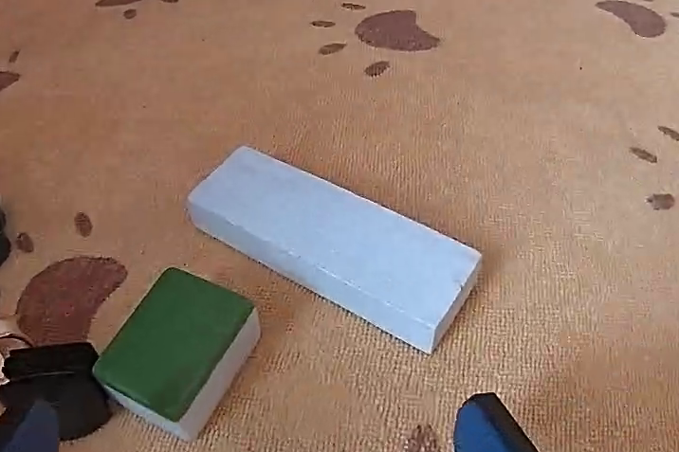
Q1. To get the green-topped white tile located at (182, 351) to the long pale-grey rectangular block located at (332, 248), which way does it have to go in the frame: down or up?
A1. up

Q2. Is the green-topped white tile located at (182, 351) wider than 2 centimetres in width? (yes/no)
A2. yes

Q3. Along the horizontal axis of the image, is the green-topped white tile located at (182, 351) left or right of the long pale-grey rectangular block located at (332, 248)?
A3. left

